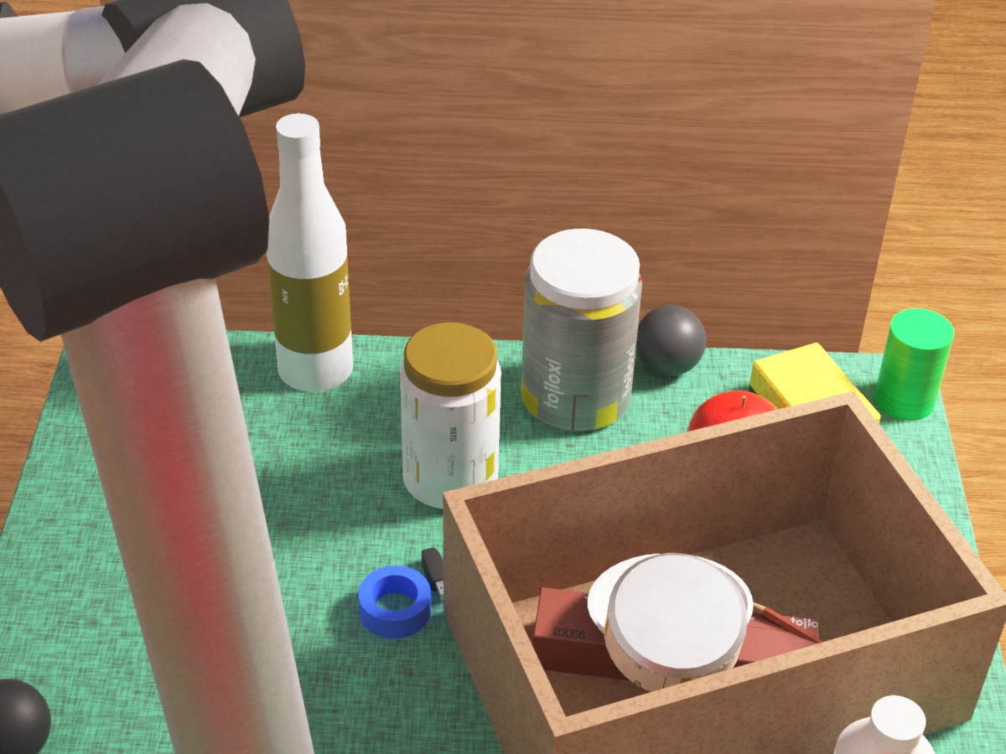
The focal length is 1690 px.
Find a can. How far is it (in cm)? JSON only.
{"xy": [674, 621], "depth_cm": 101.8}
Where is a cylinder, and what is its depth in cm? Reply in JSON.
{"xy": [913, 364], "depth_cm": 128.1}
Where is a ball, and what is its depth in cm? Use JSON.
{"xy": [671, 340], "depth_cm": 131.3}
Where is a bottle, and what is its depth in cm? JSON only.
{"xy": [308, 266], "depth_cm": 124.5}
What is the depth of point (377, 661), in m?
1.137
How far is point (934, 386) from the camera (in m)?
1.301
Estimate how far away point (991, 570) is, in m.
2.241
